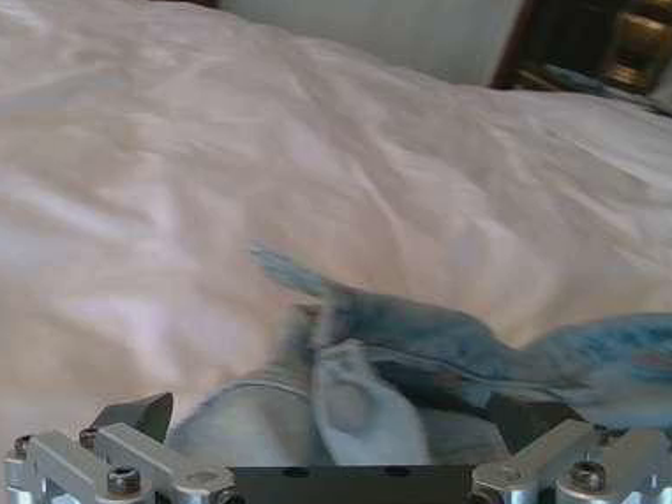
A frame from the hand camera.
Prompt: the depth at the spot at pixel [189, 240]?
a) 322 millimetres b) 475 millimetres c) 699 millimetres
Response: b)

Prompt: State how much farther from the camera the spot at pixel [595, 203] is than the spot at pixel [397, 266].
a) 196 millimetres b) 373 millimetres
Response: b)

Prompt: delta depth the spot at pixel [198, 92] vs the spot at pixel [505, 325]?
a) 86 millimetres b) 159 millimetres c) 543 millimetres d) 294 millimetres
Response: d)

